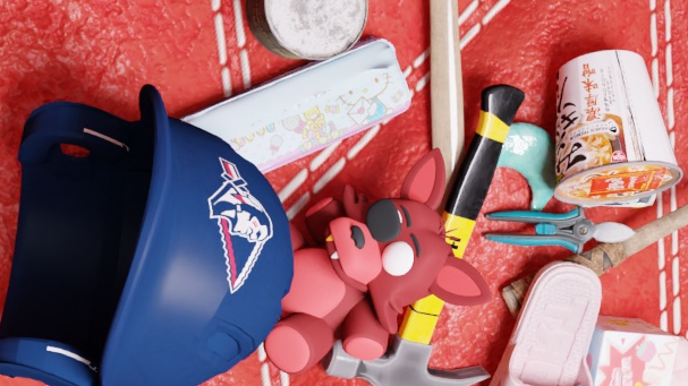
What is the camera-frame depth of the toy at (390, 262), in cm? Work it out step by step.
Opposite edges: (267, 357), (470, 265)
Actual size across the line of sight ≈ 19.7 cm
Apparent size = √((470 - 267)² + (357 - 265)²) = 223 px
Focal length ≈ 1040 px
Distance = focal length × actual size / apparent size = 1040 × 19.7 / 223 = 91.9 cm
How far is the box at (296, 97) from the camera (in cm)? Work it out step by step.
Opposite edges: (199, 128), (393, 46)
Actual size across the line of sight ≈ 19.0 cm
Apparent size = √((393 - 199)² + (128 - 46)²) = 211 px
Distance = focal length × actual size / apparent size = 1040 × 19.0 / 211 = 93.6 cm
